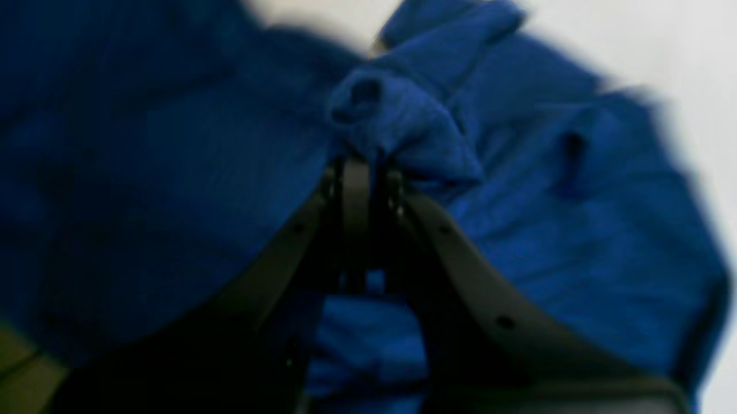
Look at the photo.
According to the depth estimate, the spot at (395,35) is 8in from the camera.
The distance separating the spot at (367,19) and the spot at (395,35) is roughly 1in.
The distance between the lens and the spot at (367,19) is 8in.
